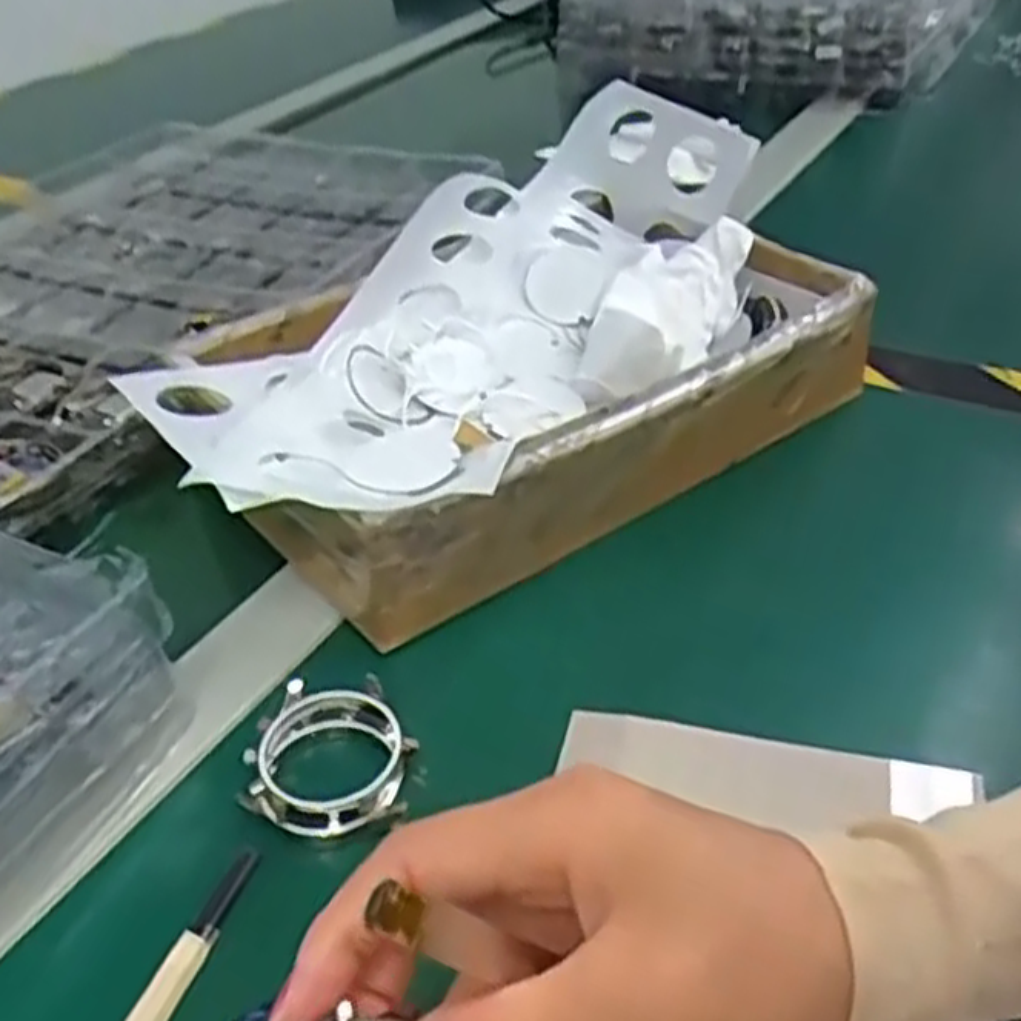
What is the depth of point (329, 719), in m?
0.336
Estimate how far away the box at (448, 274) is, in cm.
47.9
